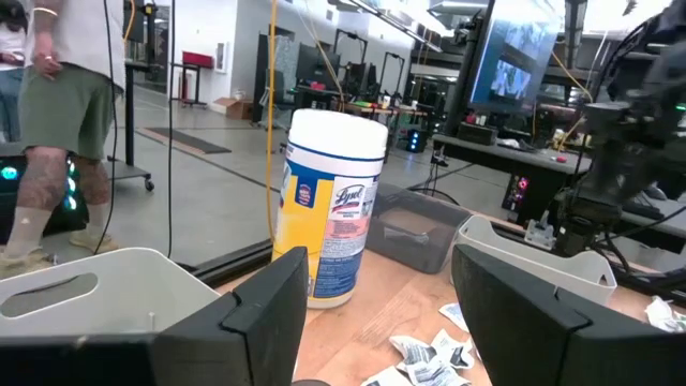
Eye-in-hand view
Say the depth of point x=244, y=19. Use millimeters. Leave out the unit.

5303

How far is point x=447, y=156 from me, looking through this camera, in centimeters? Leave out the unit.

124.2

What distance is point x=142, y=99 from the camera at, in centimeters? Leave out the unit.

502.4

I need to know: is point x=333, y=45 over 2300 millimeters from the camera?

Yes

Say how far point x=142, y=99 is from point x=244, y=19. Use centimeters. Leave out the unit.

194.4

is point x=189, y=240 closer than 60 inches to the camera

No

